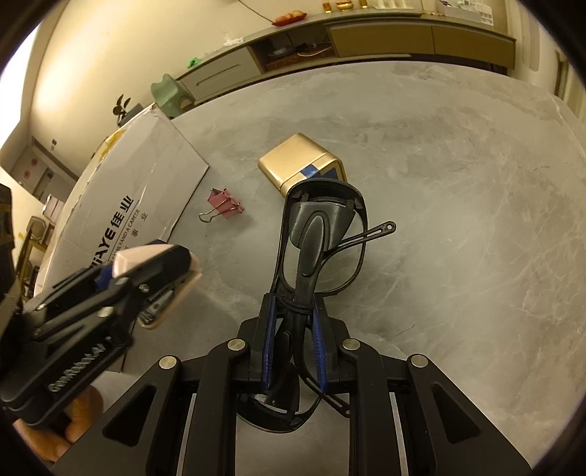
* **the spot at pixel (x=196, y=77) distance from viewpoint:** 1.191 meters
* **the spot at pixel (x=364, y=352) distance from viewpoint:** 0.073 meters
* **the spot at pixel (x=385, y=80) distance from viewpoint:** 0.246 meters
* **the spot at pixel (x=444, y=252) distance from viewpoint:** 0.132 meters
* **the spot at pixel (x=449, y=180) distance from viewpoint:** 0.151 meters
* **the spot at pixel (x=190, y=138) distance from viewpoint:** 0.370 meters
